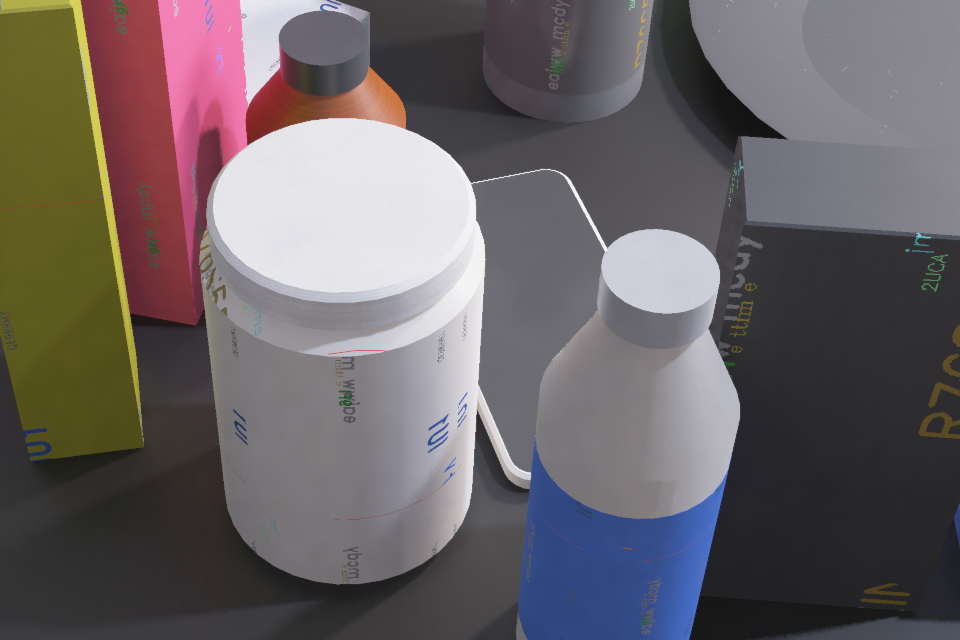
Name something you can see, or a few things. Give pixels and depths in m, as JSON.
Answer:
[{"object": "jar", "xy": [344, 346], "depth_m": 0.480}, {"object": "bottle", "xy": [630, 453], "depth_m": 0.451}]

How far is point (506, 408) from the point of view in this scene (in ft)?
2.003

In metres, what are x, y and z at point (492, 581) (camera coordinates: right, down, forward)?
(0.004, 0.086, 0.570)

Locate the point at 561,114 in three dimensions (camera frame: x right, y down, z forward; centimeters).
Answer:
(3.4, -8.7, 72.8)

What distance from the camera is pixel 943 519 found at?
0.531 m

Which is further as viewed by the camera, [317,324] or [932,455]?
[932,455]

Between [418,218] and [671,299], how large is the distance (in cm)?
9.2

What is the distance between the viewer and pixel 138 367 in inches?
24.71

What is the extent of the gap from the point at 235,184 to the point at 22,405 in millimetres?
131

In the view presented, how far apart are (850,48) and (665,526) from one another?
14.34 inches

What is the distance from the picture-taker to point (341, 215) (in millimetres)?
489

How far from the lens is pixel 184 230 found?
23.88 inches

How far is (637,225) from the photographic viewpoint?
69.0cm

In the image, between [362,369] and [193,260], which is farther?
[193,260]

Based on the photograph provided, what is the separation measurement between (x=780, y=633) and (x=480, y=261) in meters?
0.163

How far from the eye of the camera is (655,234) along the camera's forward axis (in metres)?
0.445

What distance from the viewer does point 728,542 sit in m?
0.546

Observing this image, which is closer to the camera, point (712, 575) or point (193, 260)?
point (712, 575)
